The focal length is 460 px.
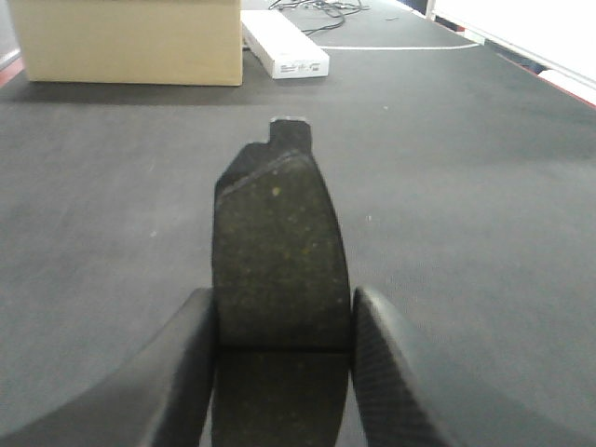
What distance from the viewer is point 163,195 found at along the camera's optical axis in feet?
1.783

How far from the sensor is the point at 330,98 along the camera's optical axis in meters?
0.980

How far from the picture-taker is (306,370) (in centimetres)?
12.3

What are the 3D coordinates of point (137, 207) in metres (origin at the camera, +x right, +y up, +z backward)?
(-0.175, -0.004, -0.541)

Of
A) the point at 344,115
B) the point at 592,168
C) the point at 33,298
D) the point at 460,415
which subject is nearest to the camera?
the point at 460,415

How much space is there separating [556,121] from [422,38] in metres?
0.670

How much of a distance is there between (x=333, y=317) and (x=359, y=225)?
0.359 meters

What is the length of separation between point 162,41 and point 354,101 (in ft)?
1.369

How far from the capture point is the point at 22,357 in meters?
0.399

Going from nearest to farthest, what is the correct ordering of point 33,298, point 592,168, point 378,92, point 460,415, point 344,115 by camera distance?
point 460,415 < point 33,298 < point 592,168 < point 344,115 < point 378,92

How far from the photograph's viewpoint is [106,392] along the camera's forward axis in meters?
0.076

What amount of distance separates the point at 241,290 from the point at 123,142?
2.099 ft

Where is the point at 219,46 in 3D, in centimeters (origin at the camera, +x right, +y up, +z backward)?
(-14.1, 33.2, -96.8)

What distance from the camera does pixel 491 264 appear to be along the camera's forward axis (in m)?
0.527

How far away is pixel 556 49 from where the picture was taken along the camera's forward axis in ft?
3.792

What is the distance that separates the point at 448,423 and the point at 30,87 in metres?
0.971

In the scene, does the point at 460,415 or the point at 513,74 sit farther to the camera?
the point at 513,74

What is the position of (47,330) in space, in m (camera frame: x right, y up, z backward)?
(-0.219, -0.116, -0.424)

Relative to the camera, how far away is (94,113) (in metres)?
0.797

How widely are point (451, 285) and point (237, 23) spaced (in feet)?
2.311

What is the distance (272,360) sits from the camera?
122mm

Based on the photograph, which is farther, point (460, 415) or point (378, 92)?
point (378, 92)
